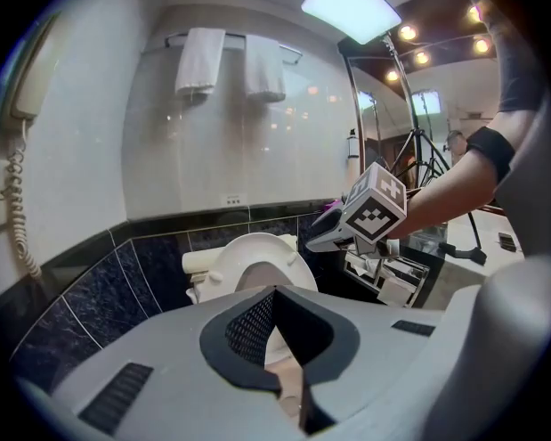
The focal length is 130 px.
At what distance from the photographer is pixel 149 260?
1.278 feet

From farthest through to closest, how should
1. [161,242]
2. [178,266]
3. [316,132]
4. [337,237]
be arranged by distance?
1. [316,132]
2. [178,266]
3. [161,242]
4. [337,237]

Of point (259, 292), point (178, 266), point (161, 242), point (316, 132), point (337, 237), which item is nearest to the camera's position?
point (259, 292)

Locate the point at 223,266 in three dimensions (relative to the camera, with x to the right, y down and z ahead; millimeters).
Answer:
(-130, 118, 318)

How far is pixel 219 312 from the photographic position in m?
0.066

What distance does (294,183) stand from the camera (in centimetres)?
57.1

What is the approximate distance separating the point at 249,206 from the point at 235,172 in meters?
0.138

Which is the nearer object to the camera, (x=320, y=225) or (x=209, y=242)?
(x=320, y=225)

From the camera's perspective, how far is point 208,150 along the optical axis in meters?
0.405

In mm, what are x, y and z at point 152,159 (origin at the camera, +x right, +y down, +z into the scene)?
(-413, -203, 332)

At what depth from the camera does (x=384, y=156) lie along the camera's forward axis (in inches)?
29.93

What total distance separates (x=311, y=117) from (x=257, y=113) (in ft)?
0.872

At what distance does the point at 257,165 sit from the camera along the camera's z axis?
489mm

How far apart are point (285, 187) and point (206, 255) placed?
404 mm

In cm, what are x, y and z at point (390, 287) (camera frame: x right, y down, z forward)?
(39.4, 23.1, 35.6)

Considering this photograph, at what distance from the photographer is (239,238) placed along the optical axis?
0.331m

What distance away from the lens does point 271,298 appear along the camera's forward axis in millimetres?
97

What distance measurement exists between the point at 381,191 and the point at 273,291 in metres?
0.157

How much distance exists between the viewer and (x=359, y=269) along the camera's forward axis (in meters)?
0.452

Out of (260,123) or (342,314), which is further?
(260,123)

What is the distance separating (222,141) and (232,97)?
0.186m

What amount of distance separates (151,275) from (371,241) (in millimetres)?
697

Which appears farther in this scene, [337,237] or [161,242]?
[161,242]
